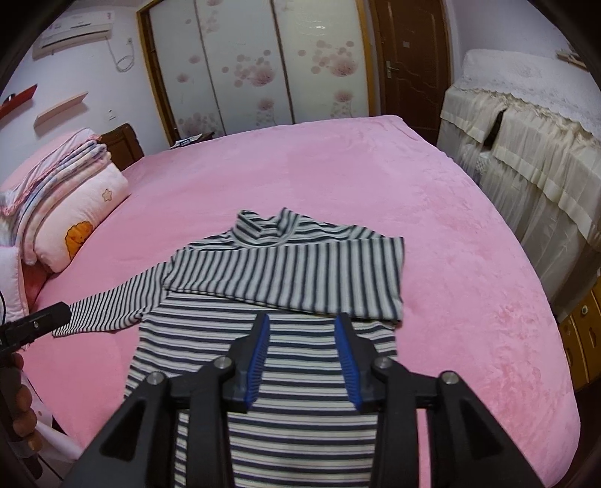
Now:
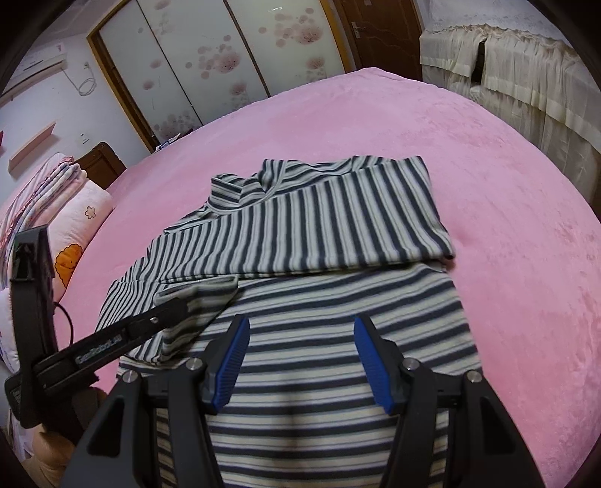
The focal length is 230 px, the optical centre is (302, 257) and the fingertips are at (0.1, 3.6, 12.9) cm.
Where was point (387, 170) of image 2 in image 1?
[374, 245]
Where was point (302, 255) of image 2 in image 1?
[299, 298]
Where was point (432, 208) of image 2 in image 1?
[396, 283]
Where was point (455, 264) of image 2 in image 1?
[402, 325]
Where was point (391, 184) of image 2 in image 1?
[374, 258]
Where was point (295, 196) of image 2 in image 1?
[302, 249]
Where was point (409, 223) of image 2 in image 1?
[377, 291]
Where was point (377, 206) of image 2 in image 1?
[359, 273]
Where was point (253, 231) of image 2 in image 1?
[266, 269]
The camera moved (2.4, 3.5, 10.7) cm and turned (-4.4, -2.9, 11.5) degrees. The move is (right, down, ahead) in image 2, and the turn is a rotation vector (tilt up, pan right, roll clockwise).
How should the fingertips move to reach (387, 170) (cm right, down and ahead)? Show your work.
In image 1: (374, 245)
Lens distortion: too large to triangulate
Depth by eye: about 26.7 cm
Right of the camera: about 11.0 cm
Down from the camera: about -11.2 cm
From the fingertips = (right, down, depth) - fingertips = (11.0, -11.2, 26.7) - (0.1, 3.6, 12.9) = (10.9, -14.8, 13.8) cm
Is that point where the fingertips would close? no
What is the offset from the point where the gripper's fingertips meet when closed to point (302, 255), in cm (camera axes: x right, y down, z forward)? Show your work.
In image 1: (299, 298)
Lens distortion: small
Corrected for the turn = (299, 298) rotated by (4.4, 2.9, -11.5) degrees = (317, 279)
Disparity in y = 279 - 255 = 24 px
Pixels from centre = 279 - 257 = 22 px
Depth = (focal length * move down - pixels from centre * move ahead) / disparity = (230 * 3.5 - 22 * 10.7) / 24 = (805 - 235.4) / 24 = 569.6 / 24 = 23.7 cm
Right of the camera = (x - centre x) * depth / focal length = (302 - 302) * 23.7 / 230 = 0.0 cm
Down from the camera = (y - centre y) * depth / focal length = (255 - 257) * 23.7 / 230 = -0.2 cm
From the fingertips = (right, down, depth) - fingertips = (0.0, -0.2, 23.7) - (0.1, 3.6, 12.9) = (-0.1, -3.8, 10.8) cm
Is that point where the fingertips would close? no
